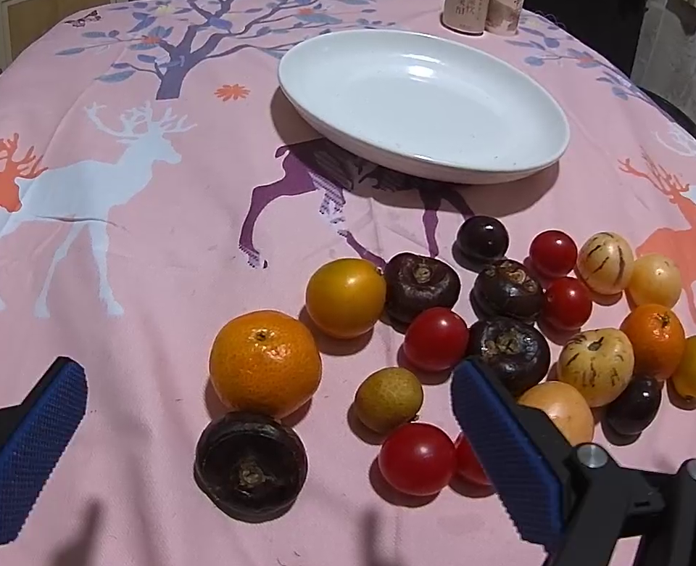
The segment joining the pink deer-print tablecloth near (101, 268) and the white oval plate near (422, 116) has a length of 284 millimetres.
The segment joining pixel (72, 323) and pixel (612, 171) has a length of 442 millimetres.
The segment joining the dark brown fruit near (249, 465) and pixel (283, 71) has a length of 301 millimetres.
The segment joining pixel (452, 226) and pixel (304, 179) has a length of 106 millimetres.
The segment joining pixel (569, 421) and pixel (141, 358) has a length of 198 millimetres.
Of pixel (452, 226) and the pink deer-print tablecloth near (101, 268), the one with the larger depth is pixel (452, 226).
